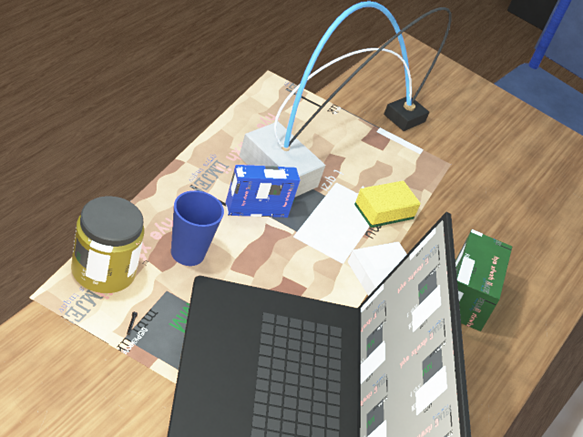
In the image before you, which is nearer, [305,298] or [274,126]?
[305,298]

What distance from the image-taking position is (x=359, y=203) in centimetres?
158.8

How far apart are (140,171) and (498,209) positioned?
1417 mm

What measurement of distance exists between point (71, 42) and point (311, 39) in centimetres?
85.0

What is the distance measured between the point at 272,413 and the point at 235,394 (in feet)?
0.174

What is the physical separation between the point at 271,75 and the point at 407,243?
0.431 metres

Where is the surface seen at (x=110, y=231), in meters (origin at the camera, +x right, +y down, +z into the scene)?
(-0.231, 0.017, 1.288)

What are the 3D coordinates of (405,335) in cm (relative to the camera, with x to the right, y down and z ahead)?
(14.3, 14.6, 126.0)

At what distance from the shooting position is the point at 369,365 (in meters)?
1.320

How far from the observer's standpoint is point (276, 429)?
1.249 metres

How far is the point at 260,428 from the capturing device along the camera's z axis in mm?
1245

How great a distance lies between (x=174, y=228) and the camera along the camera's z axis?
1.386 meters

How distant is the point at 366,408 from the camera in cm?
127.8

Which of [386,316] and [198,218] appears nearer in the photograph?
[386,316]

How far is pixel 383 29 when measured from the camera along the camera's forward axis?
146.46 inches

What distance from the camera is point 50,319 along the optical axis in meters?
1.301

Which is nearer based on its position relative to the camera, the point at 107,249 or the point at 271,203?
the point at 107,249
